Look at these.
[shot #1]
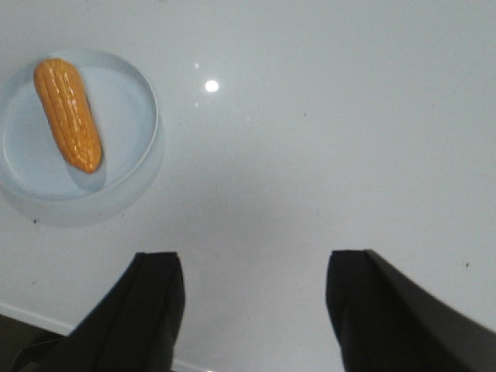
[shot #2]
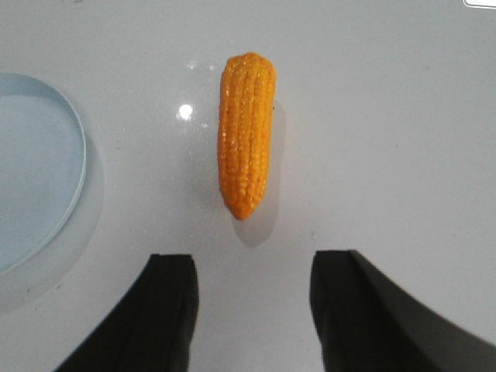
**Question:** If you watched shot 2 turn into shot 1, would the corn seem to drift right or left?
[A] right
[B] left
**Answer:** [B] left

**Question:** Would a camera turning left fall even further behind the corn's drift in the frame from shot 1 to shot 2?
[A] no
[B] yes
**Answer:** [B] yes

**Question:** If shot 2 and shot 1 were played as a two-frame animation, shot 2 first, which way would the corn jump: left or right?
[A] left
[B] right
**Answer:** [A] left

